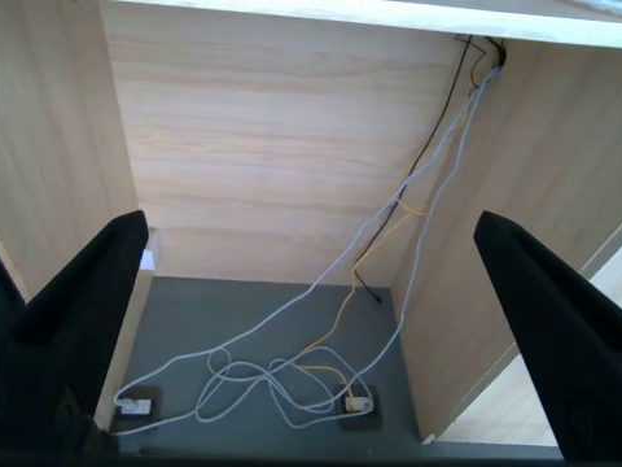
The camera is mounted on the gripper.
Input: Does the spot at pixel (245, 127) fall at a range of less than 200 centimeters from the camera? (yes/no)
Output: Yes
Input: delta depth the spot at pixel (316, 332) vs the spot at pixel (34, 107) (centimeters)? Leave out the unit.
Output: 60.4
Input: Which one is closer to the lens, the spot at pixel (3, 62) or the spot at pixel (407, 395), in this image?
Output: spot at pixel (3, 62)
